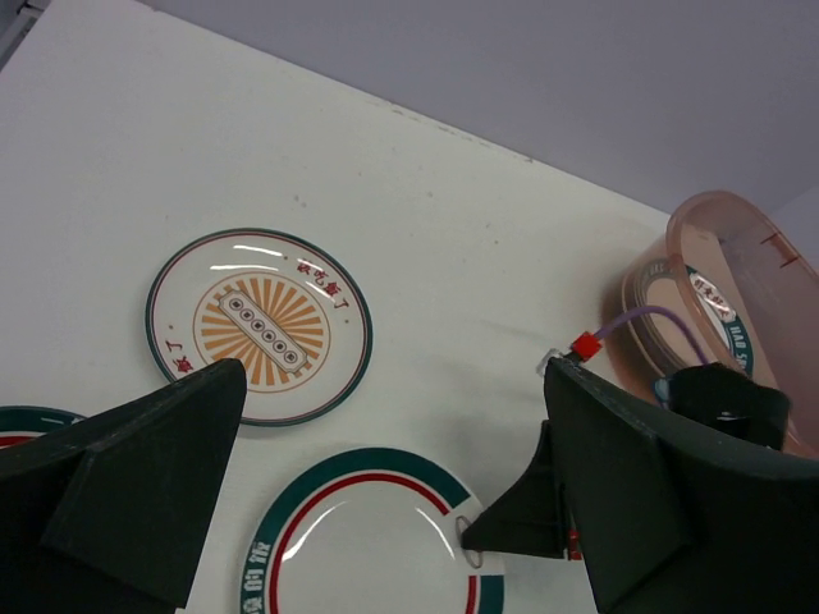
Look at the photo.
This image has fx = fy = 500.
Operator: Checking alignment with the sunburst plate near (259, 326): does the arm go left or right? Use a full sentence.
Robot: Horizontally, the sunburst plate near (259, 326) is offset from the gripper to the left.
Operator: If the gripper were to line up with the gripped plate near (373, 551), would it shift left or right? Use a full sentence.
Robot: From the hand's current position, the gripped plate near (373, 551) is to the left.
Operator: Is the gripped plate near (373, 551) still farther away than 2 in along the line the tool tip is pointing?
Robot: nope
Operator: If the hand keeps moving straight where it points, how far until the fingertips are level with the sunburst plate near (259, 326) in inches? Use a full sentence.
Robot: Measured along the approach axis, the fingertips are short of the sunburst plate near (259, 326) by 7.8 in.
